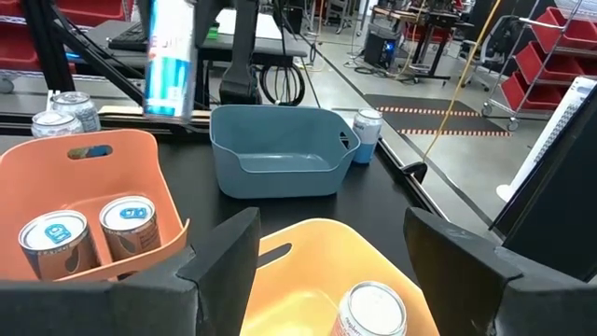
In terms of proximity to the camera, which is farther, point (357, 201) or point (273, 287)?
point (357, 201)

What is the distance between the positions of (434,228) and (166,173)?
1.980 ft

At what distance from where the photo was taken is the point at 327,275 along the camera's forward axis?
405 millimetres

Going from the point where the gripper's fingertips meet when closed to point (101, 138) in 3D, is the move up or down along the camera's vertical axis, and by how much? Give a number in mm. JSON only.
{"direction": "up", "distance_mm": 64}

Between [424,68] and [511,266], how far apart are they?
5.322m

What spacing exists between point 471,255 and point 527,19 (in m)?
4.454

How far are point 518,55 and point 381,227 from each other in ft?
13.171

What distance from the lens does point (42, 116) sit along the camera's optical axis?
0.474 m

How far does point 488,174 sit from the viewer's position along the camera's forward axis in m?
2.546

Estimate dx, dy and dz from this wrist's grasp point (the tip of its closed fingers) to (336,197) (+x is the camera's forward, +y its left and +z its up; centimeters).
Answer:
(51.3, -5.9, -4.0)

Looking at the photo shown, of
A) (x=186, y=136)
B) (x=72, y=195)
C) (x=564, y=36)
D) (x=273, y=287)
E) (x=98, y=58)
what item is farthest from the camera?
(x=564, y=36)

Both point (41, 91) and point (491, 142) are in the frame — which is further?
point (491, 142)

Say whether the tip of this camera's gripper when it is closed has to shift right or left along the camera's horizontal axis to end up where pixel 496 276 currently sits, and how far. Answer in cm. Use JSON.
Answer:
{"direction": "right", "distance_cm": 3.0}

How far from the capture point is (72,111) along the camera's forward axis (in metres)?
0.525

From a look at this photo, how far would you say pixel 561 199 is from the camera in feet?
3.725

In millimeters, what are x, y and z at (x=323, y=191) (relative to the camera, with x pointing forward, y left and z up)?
(606, -41, -44)

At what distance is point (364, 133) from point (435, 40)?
5.113m

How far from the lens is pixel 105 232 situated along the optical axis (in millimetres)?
292

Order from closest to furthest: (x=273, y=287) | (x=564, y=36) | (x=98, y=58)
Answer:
(x=273, y=287), (x=98, y=58), (x=564, y=36)

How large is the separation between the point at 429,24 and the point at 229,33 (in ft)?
14.091

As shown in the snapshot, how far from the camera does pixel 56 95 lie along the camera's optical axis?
536 mm

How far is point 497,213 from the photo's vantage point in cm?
210.0

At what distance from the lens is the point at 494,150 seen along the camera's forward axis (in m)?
2.944

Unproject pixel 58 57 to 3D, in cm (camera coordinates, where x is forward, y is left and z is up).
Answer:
(56.8, 46.3, 21.1)

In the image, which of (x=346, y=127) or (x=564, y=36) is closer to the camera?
(x=346, y=127)

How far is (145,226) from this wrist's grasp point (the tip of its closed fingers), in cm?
25.8

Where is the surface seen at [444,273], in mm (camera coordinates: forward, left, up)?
(80, -38, -28)
